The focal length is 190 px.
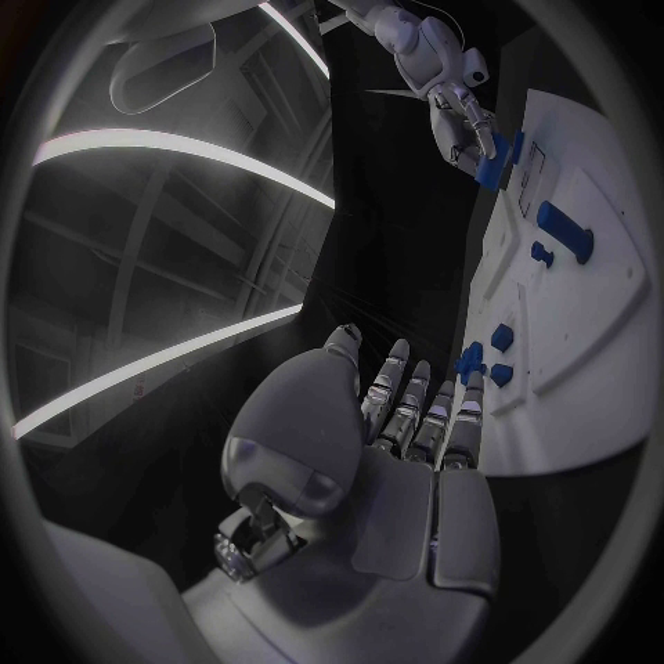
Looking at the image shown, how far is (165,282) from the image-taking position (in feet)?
5.66

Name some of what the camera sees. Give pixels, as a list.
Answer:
- board (581, 374)
